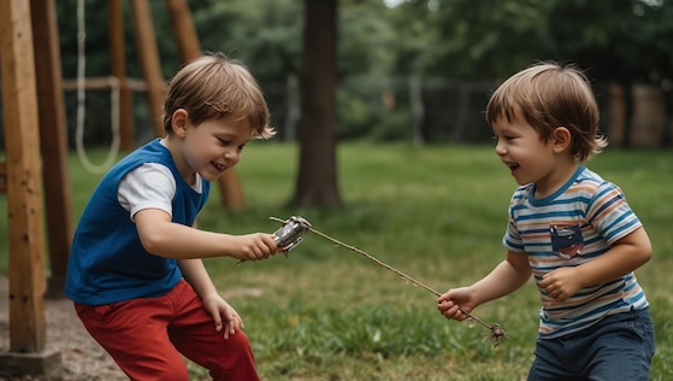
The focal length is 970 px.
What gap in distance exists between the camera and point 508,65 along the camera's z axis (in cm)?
2671

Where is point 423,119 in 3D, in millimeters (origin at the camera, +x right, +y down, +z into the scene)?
(2580, -2097, 28949)

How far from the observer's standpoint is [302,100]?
11032 millimetres

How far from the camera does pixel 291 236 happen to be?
2.81m

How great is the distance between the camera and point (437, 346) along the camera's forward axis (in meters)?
4.76

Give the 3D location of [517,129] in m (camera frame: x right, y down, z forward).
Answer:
(0.54, -0.18, 2.94)

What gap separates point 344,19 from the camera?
102ft

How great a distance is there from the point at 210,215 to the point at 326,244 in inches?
75.9

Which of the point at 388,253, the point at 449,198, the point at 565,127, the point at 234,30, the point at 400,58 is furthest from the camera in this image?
the point at 400,58

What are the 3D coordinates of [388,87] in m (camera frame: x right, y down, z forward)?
(1.58, -3.15, 29.70)

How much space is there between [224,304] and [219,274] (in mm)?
4366

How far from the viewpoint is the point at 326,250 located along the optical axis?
8.48 m

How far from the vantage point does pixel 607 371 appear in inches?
110

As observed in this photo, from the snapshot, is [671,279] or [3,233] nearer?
[671,279]

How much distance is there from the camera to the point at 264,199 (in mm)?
12158

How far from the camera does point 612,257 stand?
2776 millimetres

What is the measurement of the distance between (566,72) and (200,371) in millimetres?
2465

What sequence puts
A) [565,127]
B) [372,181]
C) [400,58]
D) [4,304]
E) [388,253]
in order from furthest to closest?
[400,58] > [372,181] > [388,253] > [4,304] > [565,127]

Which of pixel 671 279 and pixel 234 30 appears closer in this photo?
pixel 671 279

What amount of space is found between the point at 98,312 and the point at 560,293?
1414mm

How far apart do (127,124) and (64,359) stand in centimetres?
690

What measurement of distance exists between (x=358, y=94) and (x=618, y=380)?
27823mm

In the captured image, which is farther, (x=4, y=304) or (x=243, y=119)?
(x=4, y=304)
